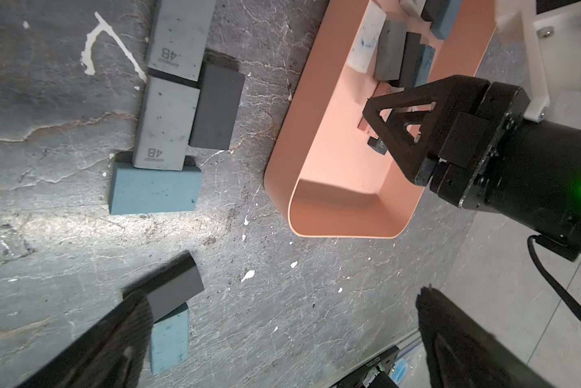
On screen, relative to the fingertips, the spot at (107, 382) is lower.
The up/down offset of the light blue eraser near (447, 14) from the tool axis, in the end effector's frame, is 81mm up.
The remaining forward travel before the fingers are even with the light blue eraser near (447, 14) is 227mm.
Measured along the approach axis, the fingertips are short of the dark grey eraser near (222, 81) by 91mm.
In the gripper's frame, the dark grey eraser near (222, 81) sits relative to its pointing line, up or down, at 53mm up.
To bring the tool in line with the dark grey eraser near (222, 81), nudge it left.
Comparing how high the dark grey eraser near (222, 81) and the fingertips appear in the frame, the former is higher.
